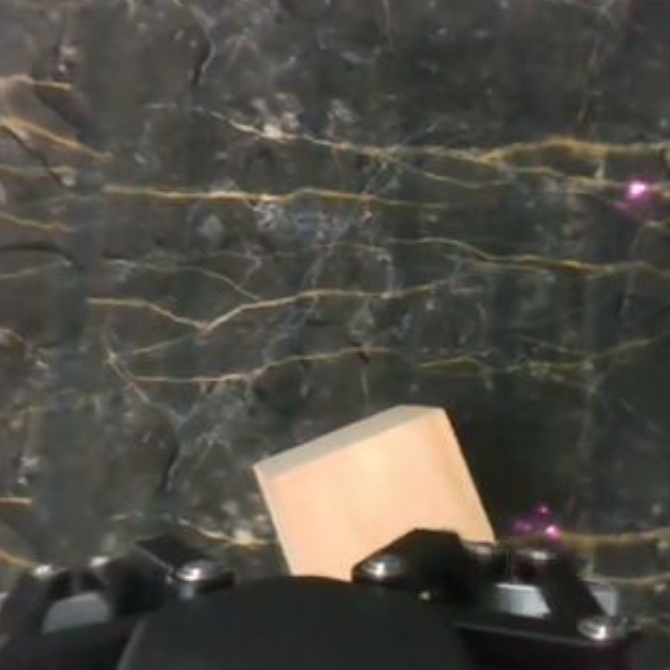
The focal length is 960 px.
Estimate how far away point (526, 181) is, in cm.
37.1
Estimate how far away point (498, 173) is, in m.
0.370
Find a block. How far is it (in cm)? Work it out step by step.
Pixel: (373, 481)
Opposite edges: (276, 532), (465, 465)
Size in pixels = √((465 - 276)² + (532 - 465)²) = 201 px
True size ≈ 6.1 cm
Depth = focal length × true size / size in pixels = 960 × 6.1 / 201 = 29.1 cm
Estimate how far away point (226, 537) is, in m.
0.342
